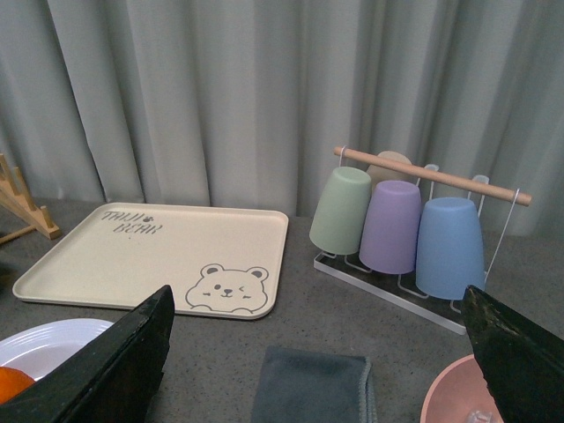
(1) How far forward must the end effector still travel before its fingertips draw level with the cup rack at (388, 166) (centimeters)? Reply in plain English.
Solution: In the pointing direction, the distance still to close between the jaws and the cup rack at (388, 166) is 37.3 cm.
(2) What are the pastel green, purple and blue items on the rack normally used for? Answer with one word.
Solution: Drinking
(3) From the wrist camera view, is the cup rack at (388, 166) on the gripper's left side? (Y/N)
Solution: N.
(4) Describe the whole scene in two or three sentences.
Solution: A dark grey tabletop stands in front of a pale grey curtain, with a cream tray bearing a bear drawing on the left and upside-down pastel cups on a rack at the right. A folded dark cloth lies near the front, between a white plate holding something orange and a pink dish. Two dark gripper fingers reach in from the lower sides of the view.
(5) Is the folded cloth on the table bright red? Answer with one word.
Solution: No
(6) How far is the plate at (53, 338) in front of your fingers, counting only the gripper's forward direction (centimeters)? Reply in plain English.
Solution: The fingertips would draw level with the plate at (53, 338) after a forward move of 20.3 cm.
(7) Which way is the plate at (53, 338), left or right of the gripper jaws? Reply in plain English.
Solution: To reach the plate at (53, 338), the hand has to go left.
